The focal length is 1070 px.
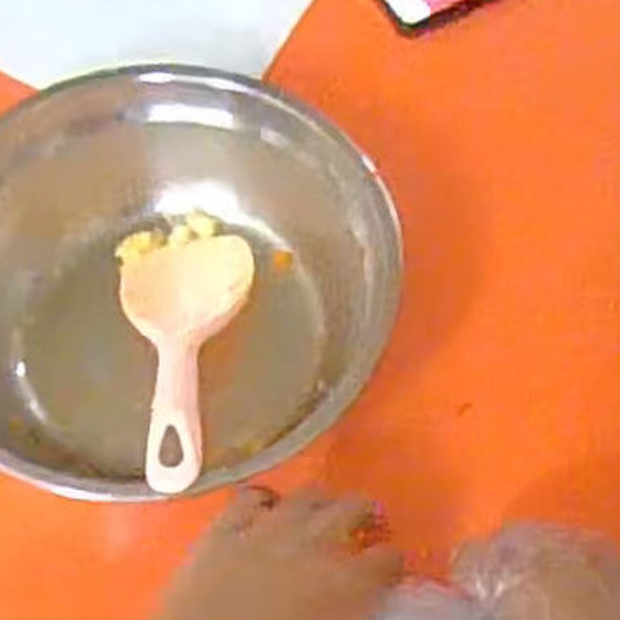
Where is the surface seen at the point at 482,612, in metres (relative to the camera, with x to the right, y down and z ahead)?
(0.076, 0.132, 0.452)

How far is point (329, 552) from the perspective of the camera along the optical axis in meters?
0.467

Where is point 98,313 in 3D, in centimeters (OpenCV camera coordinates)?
(-11.7, 0.4, 61.4)

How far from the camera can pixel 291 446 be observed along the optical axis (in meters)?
0.490

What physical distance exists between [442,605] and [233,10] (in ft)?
1.478

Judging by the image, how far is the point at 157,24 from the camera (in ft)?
2.428

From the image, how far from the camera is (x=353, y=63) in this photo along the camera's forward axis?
0.685 m

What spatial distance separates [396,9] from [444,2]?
0.031 metres

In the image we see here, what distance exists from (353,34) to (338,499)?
0.327 m

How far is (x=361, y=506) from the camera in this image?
0.476 metres

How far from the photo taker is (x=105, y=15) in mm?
729

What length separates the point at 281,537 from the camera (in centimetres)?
46.7

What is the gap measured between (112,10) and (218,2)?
6.9cm

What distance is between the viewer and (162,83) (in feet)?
1.677

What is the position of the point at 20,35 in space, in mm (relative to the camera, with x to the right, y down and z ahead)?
(-178, -167, 711)

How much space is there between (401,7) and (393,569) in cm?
37.3

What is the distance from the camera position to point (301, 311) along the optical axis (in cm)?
56.8
